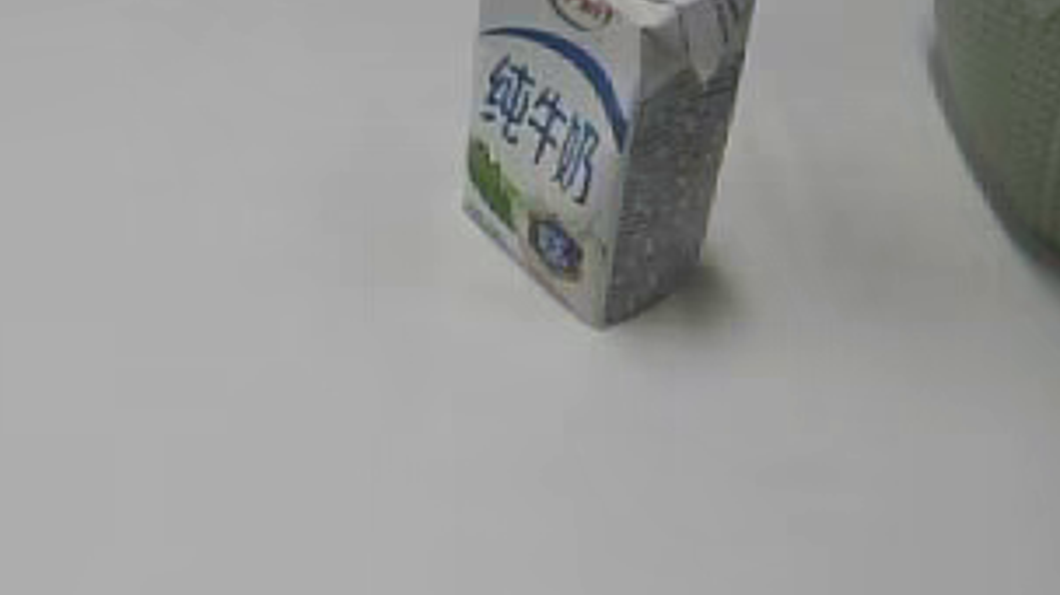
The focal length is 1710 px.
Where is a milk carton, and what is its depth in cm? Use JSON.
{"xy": [613, 12], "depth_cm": 42.6}
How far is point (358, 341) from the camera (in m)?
0.487
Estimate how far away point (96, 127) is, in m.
0.559
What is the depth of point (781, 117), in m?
0.559
